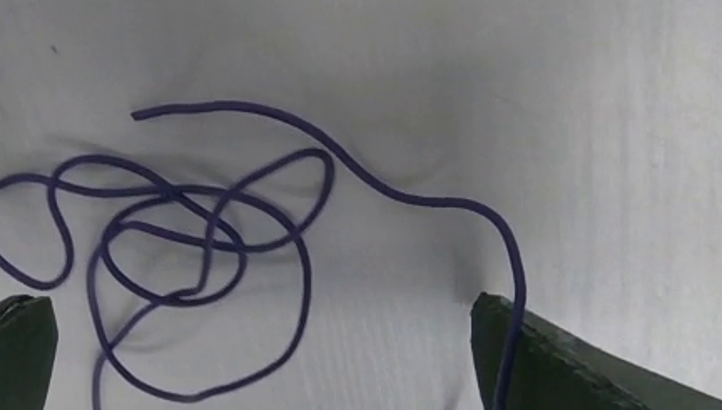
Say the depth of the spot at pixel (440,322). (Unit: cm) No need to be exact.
Somewhere near 16cm.
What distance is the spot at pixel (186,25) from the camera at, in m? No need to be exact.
The camera is 0.13m from the spot at pixel (186,25).
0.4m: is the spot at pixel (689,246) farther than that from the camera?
No.
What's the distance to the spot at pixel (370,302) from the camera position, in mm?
Somewhere near 155mm.
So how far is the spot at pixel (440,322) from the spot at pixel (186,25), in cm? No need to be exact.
Roughly 8cm in a straight line.
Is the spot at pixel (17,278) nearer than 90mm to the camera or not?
No.
